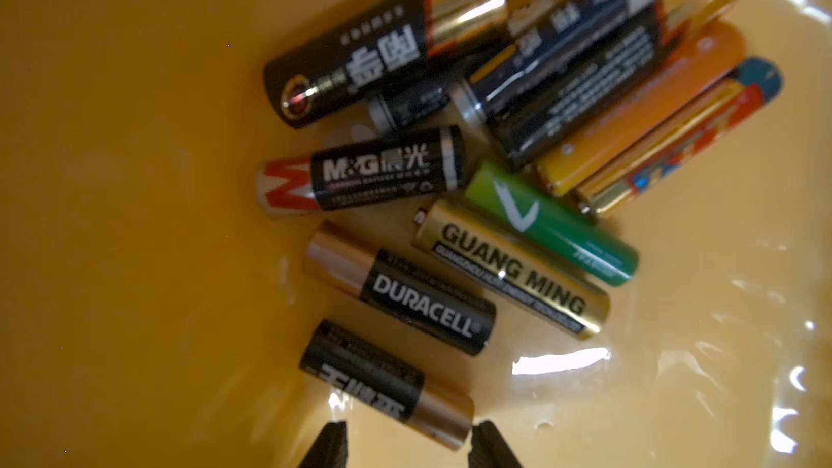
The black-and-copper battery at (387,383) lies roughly 18 mm from the fingertips.
